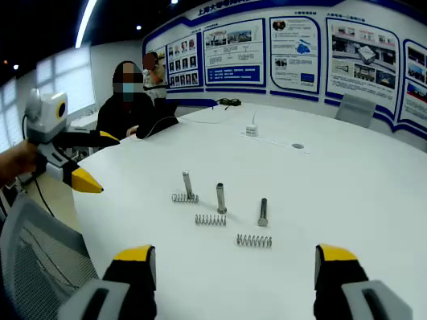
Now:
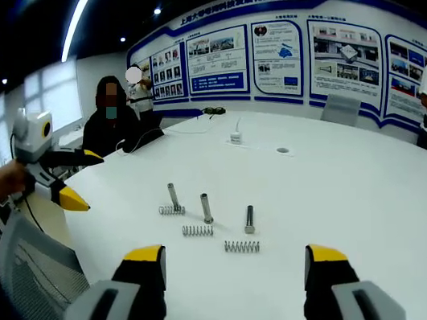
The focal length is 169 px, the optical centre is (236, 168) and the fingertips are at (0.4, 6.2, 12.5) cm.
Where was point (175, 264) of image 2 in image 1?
[185, 254]
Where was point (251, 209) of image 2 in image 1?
[265, 202]
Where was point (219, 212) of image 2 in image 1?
[232, 203]
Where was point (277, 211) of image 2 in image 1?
[290, 206]
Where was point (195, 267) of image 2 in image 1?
[205, 257]
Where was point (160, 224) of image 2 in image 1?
[172, 212]
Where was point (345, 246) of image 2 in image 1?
[353, 246]
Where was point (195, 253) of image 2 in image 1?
[206, 243]
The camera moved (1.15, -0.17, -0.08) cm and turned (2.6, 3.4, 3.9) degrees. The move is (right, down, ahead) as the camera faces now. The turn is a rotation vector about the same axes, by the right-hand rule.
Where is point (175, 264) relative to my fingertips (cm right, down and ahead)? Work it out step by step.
Same point in image 1: (185, 254)
Lens distortion: too large to triangulate
Estimated depth ≈ 20.6 cm
Right of the camera ≈ -8.8 cm
Down from the camera ≈ 14.1 cm
Offset = (right, down, depth) - fingertips = (-8.8, 14.1, 20.6) - (0.4, 6.2, 12.5) = (-9.2, 7.9, 8.1) cm
Between the fingers? no
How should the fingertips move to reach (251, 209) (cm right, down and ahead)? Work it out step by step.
Same point in image 1: (265, 202)
Lens distortion: small
Corrected for the turn = (265, 202) rotated by (-2.6, -3.4, -3.9) degrees = (258, 208)
Disparity in x = 258 - 251 = 7 px, too small to triangulate
Estimated depth ≈ 29.3 cm
Right of the camera ≈ 2.7 cm
Down from the camera ≈ 7.3 cm
Offset = (right, down, depth) - fingertips = (2.7, 7.3, 29.3) - (0.4, 6.2, 12.5) = (2.3, 1.1, 16.8) cm
Between the fingers? no
